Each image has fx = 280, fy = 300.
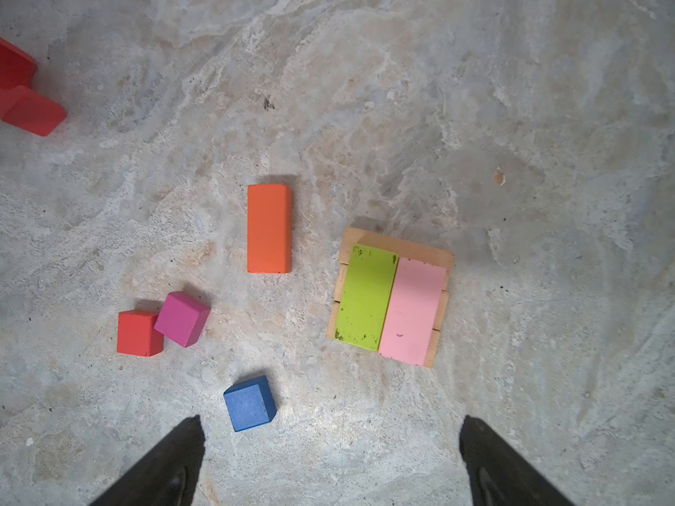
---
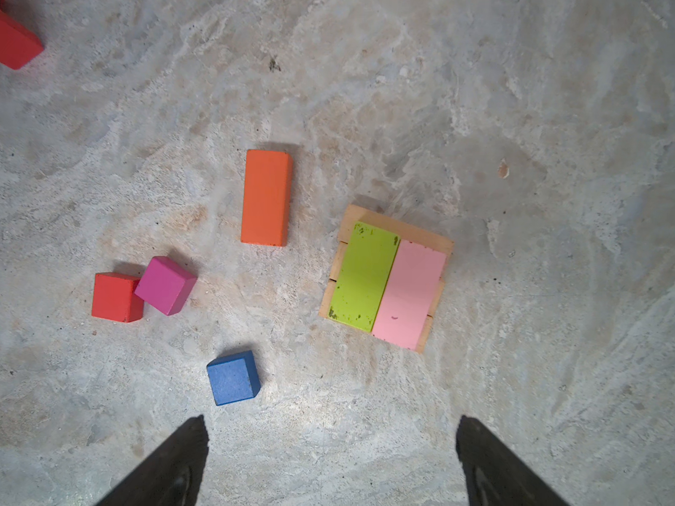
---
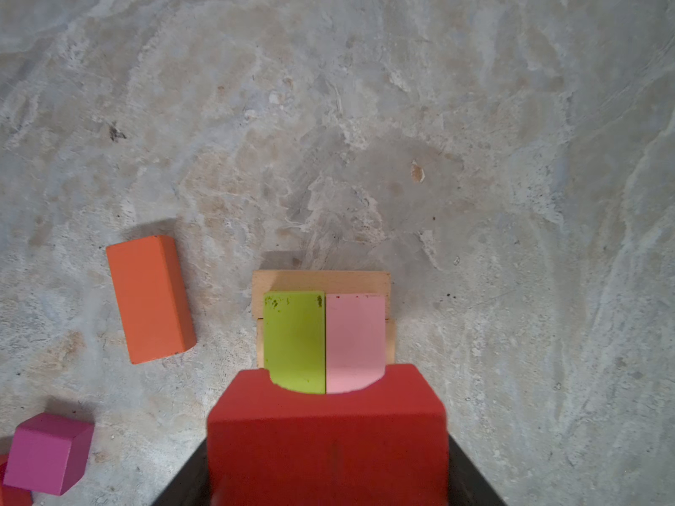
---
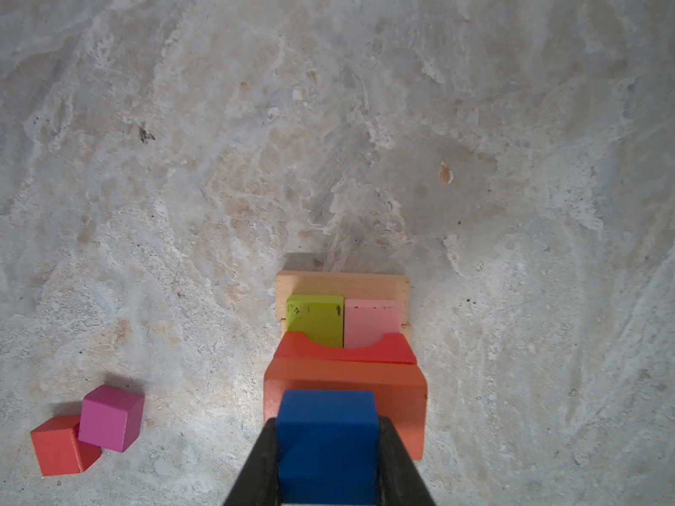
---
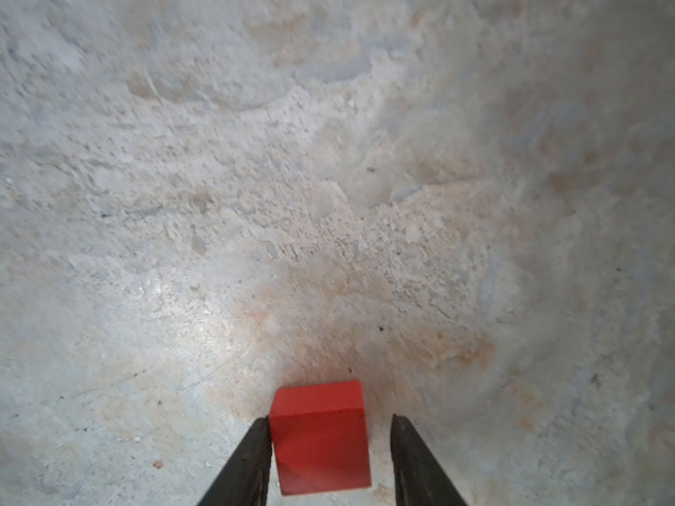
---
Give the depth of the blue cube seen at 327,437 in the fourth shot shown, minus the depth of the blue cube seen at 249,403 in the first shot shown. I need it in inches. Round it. -5 inches
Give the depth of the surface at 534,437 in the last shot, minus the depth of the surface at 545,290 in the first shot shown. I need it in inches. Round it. -4 inches
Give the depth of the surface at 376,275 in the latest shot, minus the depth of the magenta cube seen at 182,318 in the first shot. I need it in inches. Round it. -5 inches
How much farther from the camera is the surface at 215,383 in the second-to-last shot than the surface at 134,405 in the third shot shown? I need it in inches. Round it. 1 inch
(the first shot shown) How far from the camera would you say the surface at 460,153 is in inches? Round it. 8 inches
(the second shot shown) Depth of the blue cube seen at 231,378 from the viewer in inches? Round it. 8 inches
